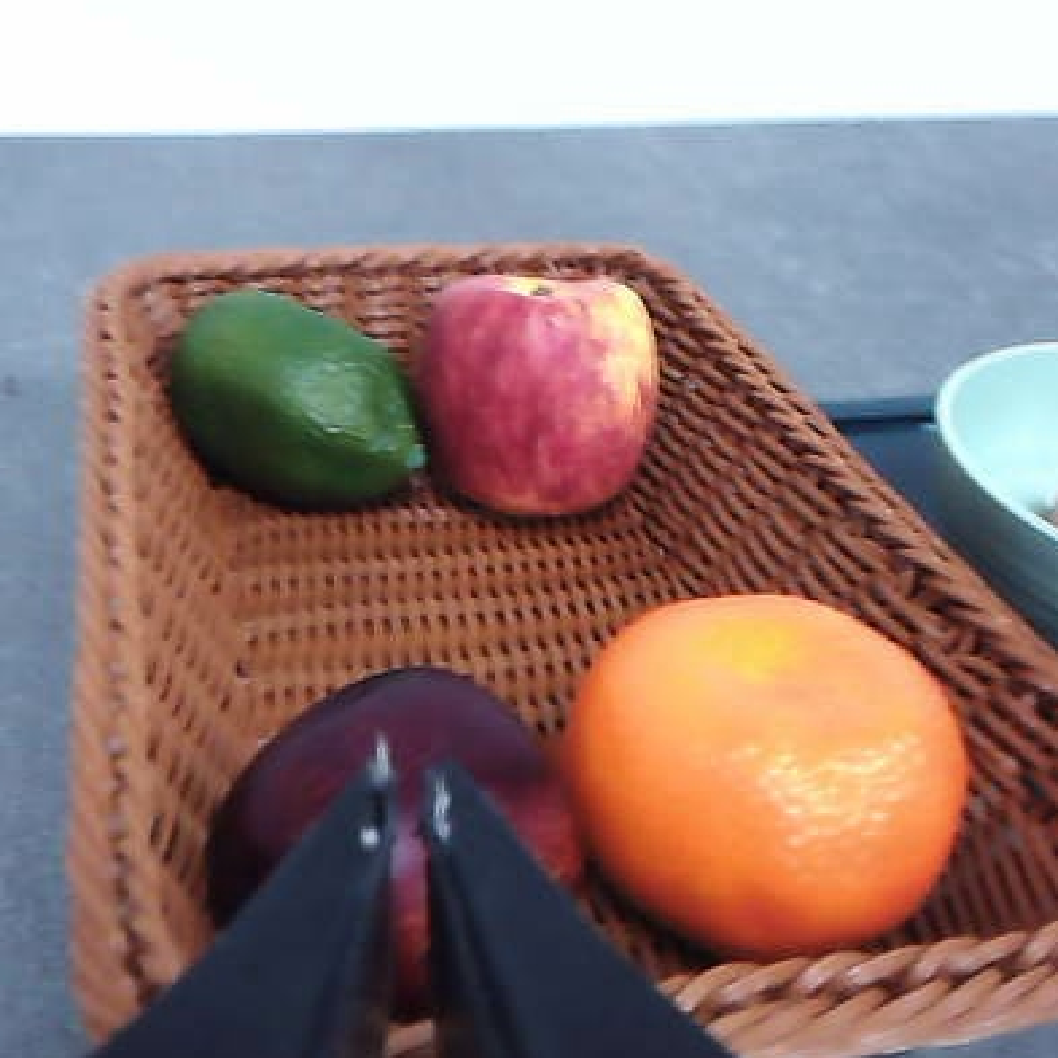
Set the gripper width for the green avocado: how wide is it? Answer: I'd put it at 0.080 m.
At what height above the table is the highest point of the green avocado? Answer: Its top is 0.067 m up.
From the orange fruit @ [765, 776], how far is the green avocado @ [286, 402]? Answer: 0.180 m or so.
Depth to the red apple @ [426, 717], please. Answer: It's 0.219 m away.
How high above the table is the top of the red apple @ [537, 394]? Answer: Its top is 0.083 m up.
